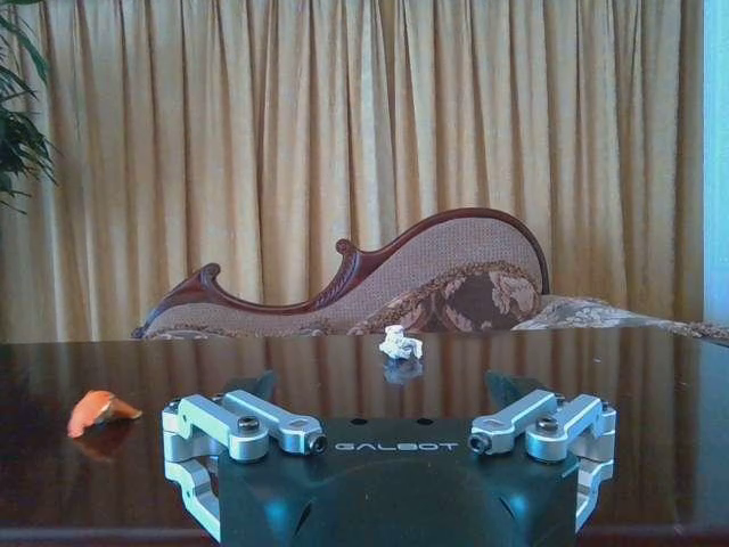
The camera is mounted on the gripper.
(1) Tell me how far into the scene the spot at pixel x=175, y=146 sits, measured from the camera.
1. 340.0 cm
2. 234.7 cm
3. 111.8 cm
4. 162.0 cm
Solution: 2
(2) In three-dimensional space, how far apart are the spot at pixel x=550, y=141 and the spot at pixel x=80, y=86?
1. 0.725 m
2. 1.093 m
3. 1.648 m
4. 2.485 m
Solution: 4
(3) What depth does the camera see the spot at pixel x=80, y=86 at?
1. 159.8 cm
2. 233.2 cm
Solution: 2
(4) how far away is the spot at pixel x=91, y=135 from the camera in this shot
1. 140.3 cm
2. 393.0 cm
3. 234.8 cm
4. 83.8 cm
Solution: 3
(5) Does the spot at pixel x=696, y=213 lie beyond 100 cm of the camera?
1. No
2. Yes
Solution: 2
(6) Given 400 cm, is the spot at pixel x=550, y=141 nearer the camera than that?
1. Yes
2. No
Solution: 1
